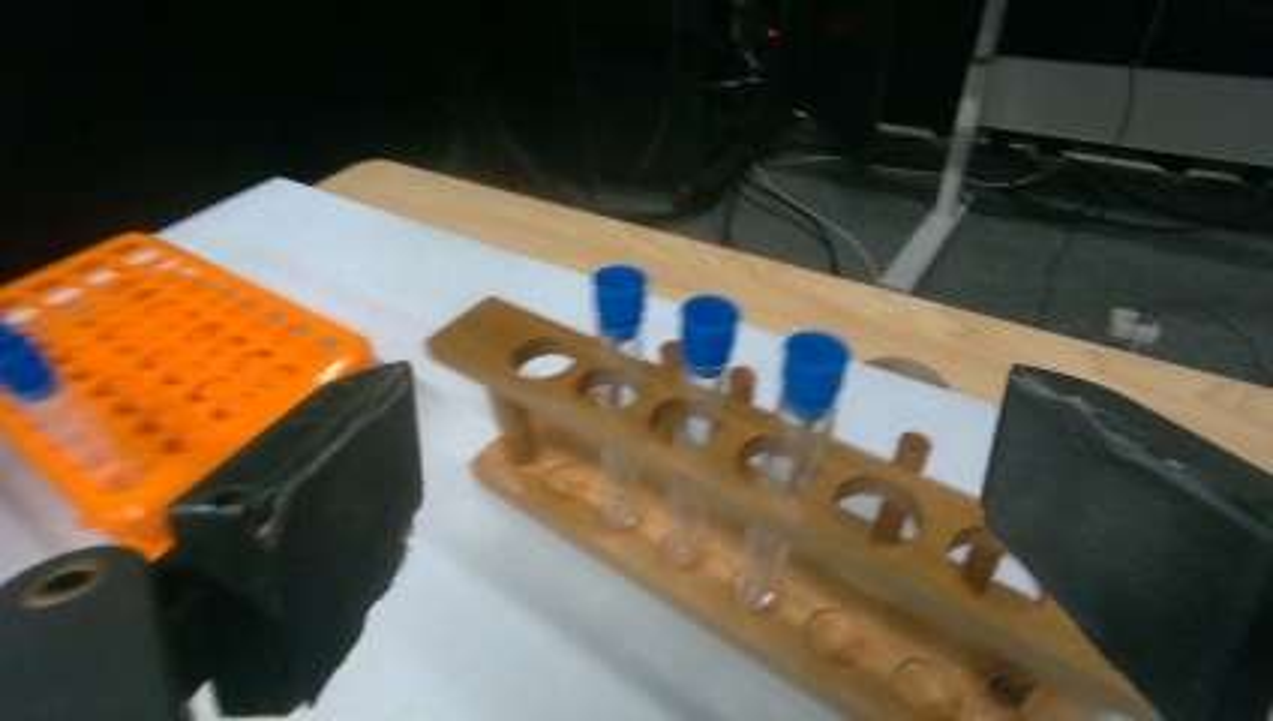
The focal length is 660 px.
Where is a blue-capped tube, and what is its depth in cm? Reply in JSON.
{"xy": [815, 352], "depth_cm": 16.0}
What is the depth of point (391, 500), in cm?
7.8
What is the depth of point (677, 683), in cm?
22.4
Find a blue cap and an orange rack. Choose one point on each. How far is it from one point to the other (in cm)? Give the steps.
Blue cap: at (710, 310), depth ~ 17.7 cm
Orange rack: at (187, 352), depth ~ 31.1 cm
Gap in the image plane ~ 23.5 cm
Depth gap = 31.1 - 17.7 = 13.4 cm
Straight-line distance = sqrt(gap in the image plane**2 + depth gap**2) = sqrt(23.5**2 + 13.4**2) = 27.1 cm
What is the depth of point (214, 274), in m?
0.366
